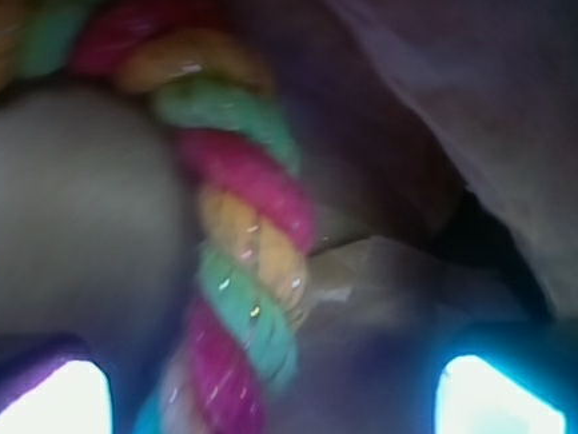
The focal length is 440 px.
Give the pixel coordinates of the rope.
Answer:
(235,269)

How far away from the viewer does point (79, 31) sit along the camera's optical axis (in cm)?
7.3

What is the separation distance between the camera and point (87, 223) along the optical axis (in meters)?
0.081

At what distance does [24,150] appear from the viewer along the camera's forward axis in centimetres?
7.7

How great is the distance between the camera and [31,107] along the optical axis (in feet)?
0.255

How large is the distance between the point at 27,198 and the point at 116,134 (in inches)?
0.81

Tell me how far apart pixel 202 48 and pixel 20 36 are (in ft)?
0.102

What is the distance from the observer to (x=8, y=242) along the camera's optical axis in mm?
76

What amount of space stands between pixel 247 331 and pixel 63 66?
5.9 cm

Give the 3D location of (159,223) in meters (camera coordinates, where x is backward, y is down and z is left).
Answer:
(-0.087, 0.001, 0.026)

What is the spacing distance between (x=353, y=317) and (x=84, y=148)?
0.065 meters

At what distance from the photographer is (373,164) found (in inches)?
3.79

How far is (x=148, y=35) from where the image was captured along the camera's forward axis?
0.248 feet

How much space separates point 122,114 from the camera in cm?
8.4

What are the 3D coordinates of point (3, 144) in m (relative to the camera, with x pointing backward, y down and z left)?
(-0.075, -0.013, 0.052)
